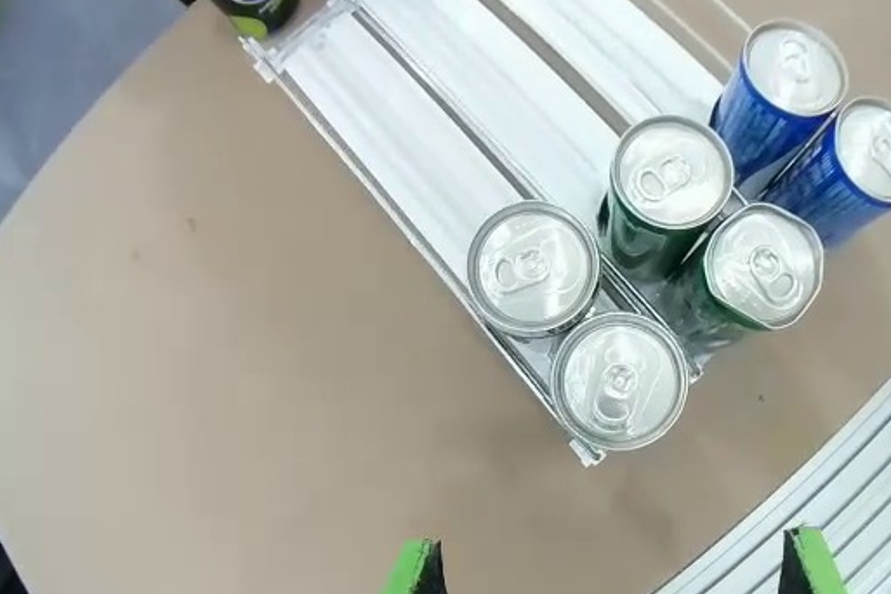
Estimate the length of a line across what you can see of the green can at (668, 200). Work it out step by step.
Actual span ≈ 4.8 cm
Edge pixels: (613, 157), (703, 228)
Span in pixels = √((703 - 613)² + (228 - 157)²) = 115 px
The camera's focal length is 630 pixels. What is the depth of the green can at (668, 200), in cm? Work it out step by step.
Distance = focal length × actual span / span in pixels = 630 × 4.8 / 115 = 26.3 cm
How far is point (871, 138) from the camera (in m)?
0.240
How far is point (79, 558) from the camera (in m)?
0.429
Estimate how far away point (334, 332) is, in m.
0.408
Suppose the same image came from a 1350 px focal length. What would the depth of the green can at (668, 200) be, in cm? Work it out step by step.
Distance = focal length × actual span / span in pixels = 1350 × 4.8 / 115 = 56.3 cm
